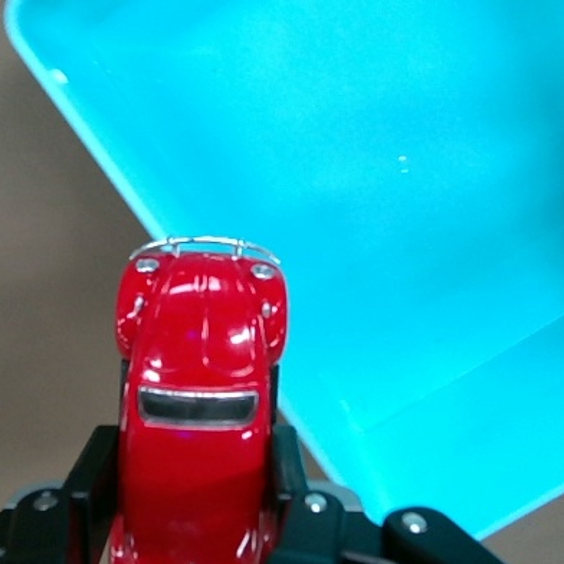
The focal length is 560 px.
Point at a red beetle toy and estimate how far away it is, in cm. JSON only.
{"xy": [197, 412], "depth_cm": 12.7}
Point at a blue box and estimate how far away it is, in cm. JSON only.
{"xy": [374, 196], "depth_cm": 32.3}
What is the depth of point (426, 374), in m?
0.366
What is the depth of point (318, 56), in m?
0.294
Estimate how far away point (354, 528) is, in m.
0.113
